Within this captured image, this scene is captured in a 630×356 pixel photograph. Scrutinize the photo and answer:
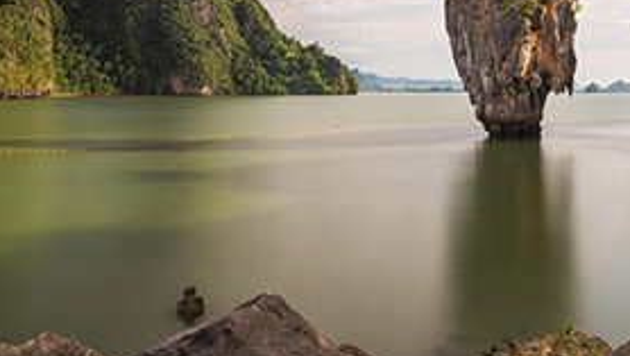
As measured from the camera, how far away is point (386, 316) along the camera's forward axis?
12267mm

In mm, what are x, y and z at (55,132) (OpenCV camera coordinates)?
(-17528, -3040, 51406)

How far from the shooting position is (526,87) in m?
40.6

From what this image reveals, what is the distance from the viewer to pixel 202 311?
40.0ft

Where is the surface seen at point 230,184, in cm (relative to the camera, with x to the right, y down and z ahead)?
(-313, 26, 2814)

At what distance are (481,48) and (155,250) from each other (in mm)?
27328

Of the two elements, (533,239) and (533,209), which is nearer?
(533,239)

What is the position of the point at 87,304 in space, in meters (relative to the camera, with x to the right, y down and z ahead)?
(-3.70, 2.06, 12.30)

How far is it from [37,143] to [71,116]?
104 ft

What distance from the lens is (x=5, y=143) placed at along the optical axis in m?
41.6

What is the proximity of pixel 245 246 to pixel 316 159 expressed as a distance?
21292 mm

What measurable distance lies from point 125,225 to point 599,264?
11.0 m

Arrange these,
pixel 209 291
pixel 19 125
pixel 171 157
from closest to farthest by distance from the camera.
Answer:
pixel 209 291 → pixel 171 157 → pixel 19 125

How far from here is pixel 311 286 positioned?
14.2m

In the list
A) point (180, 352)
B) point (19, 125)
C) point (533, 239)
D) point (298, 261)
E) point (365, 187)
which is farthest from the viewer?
point (19, 125)

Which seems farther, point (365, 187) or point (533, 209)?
point (365, 187)

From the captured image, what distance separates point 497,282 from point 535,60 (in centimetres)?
2706

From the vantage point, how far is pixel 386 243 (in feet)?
60.0

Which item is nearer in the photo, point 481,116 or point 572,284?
point 572,284

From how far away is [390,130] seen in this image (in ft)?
205

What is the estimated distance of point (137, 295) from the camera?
12.9 meters

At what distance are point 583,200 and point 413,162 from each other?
13.0m

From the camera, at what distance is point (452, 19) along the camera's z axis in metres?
43.0
